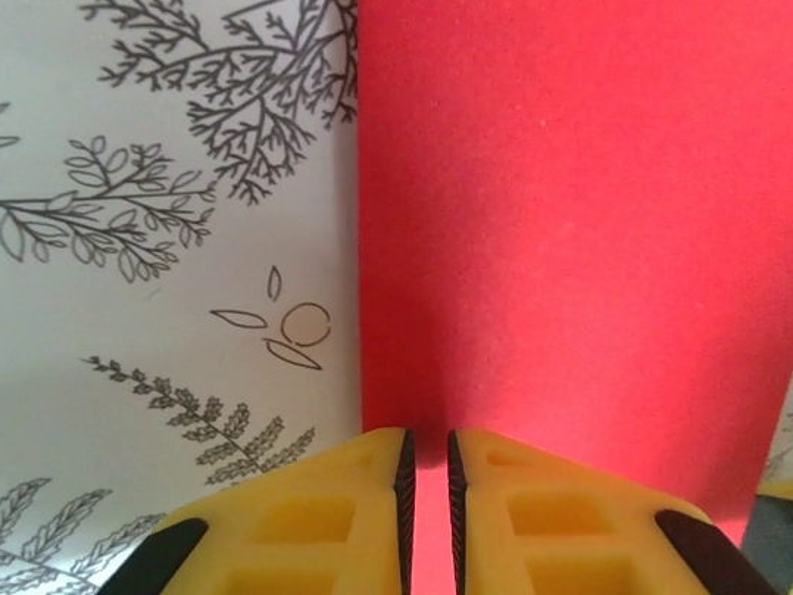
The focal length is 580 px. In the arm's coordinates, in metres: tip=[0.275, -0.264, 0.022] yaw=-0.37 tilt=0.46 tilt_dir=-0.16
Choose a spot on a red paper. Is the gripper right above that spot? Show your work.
Red paper: at (624, 86)
Spot straight below the gripper: (423, 440)
Offset right in the picture ≈ 0.034 m
Offset up in the picture ≈ 0.056 m
Picture right, in the arm's axes = (cos(yaw), sin(yaw)) = (cos(-0.37), sin(-0.37)) = (0.932, -0.362)
Picture up, in the arm's axes = (-sin(yaw), cos(yaw)) = (0.362, 0.932)
Move = offset right · picture right + offset up · picture up = 0.034 · (0.932, -0.362) + 0.056 · (0.362, 0.932) = (0.052, 0.040) m
New position = tip + move = (0.275, -0.264) + (0.052, 0.040) = (0.327, -0.224) m
Distance to move = √(0.052² + 0.040²) = 0.066 m
Lined up (within 0.02 m)? 0.066 ≥ 0.02, so no
